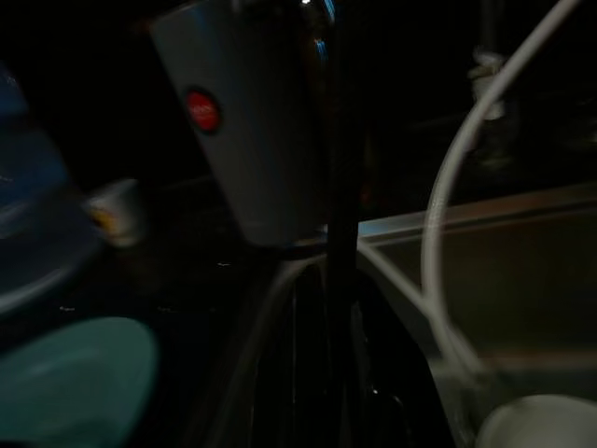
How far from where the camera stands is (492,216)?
382mm

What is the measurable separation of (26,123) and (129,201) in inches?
6.40

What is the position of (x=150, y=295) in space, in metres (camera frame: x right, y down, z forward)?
(-0.158, 0.083, 0.400)

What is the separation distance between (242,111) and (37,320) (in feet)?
1.130

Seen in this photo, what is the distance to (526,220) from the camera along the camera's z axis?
1.214 ft

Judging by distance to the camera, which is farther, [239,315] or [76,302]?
[76,302]

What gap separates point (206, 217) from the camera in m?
0.554

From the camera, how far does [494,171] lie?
0.400 m

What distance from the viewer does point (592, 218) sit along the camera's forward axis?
0.353 m

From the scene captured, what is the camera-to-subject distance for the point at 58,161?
0.543 m

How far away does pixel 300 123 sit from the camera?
37.0 centimetres

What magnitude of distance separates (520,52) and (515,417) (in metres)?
0.321

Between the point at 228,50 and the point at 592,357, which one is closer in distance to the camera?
the point at 228,50

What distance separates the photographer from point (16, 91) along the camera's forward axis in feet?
1.612

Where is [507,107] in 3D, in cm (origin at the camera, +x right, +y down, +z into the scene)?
(19.4, -10.1, 34.6)

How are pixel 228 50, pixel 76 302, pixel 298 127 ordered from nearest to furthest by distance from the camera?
pixel 228 50 < pixel 298 127 < pixel 76 302

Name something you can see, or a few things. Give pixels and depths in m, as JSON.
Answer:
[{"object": "thin dark rod", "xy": [338, 225], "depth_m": 0.075}]

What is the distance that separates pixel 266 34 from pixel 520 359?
0.437 m
